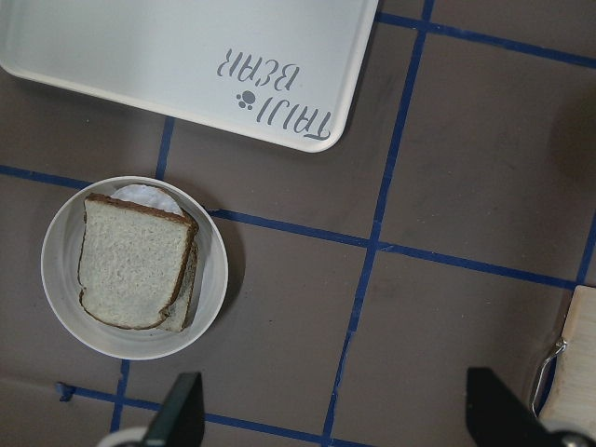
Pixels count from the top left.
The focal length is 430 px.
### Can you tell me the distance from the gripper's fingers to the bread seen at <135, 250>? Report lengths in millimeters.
336 millimeters

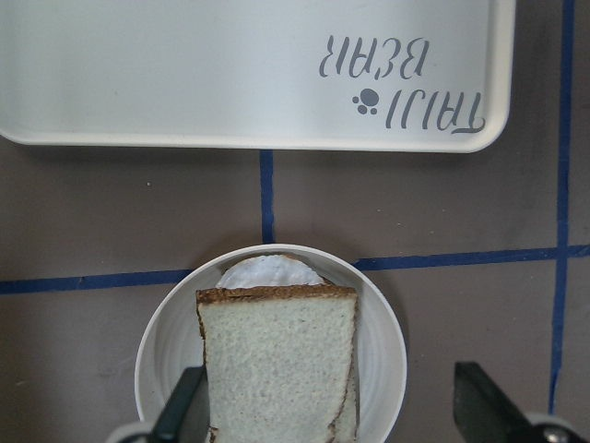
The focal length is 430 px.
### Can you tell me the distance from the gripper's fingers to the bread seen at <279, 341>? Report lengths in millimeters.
137 millimeters

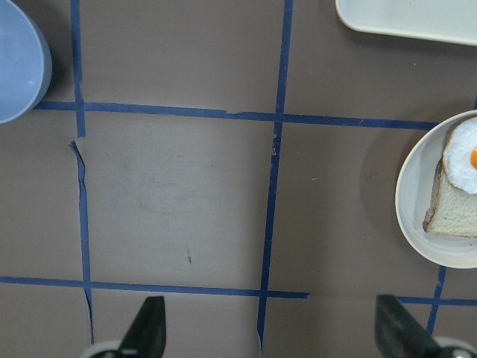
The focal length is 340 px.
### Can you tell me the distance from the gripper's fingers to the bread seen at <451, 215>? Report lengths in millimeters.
367 millimeters

